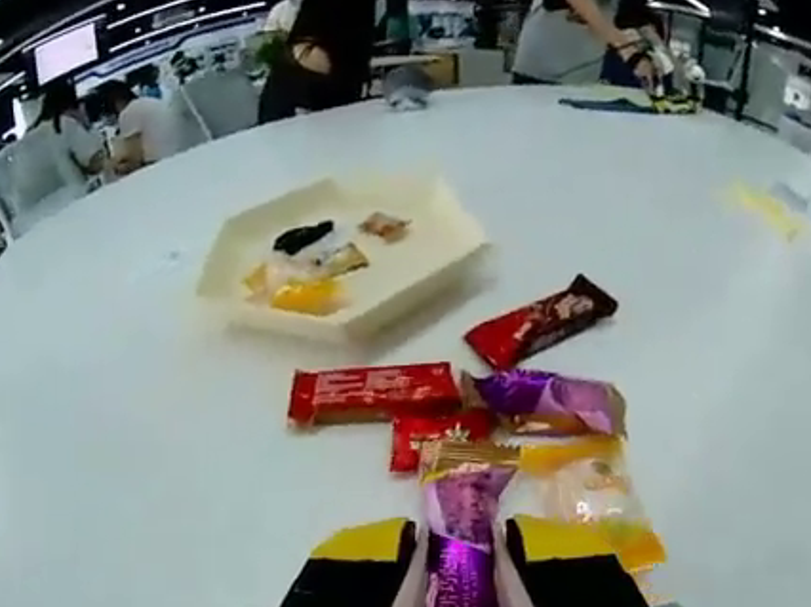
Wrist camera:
is the purple snack packet @ (539, 400) too wide for a gripper opening of 4 cm? Yes or no? No.
To end up at the purple snack packet @ (539, 400), should the beige tray @ (374, 309) be nudged left or right? Right.
width of the red packet @ (349, 394) more than 1 cm? Yes or no? Yes.
Along the horizontal axis of the image, is the red packet @ (349, 394) left or right of the purple snack packet @ (539, 400)? Left.
